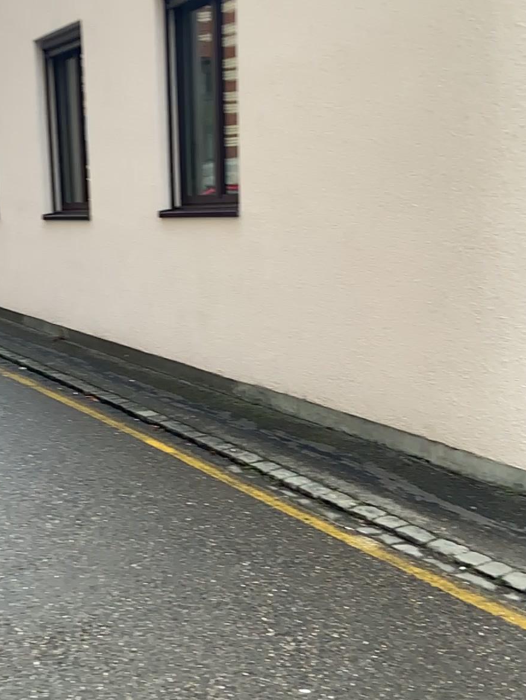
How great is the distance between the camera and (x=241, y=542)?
4297 millimetres

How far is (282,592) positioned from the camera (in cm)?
378

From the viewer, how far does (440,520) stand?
15.2 ft

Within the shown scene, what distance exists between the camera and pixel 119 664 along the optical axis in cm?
313

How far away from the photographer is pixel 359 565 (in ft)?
13.5

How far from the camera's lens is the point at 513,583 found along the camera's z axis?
3.96 metres

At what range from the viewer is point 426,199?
5.09m

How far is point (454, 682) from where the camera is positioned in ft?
10.3
